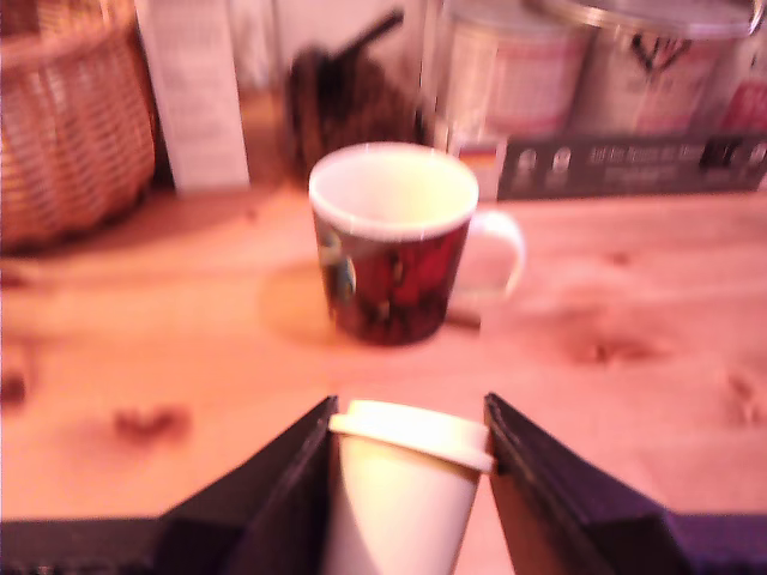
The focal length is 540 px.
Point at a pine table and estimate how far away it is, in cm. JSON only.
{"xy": [671, 312], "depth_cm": 32.2}
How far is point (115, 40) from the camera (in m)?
0.310
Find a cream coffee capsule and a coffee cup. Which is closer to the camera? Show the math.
Cream coffee capsule: pixel (399, 508), depth ≈ 9.2 cm
Coffee cup: pixel (390, 258), depth ≈ 24.6 cm
Depths: 9.2 < 24.6
Closer: cream coffee capsule
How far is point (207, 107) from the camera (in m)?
0.366
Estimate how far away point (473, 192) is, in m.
0.266
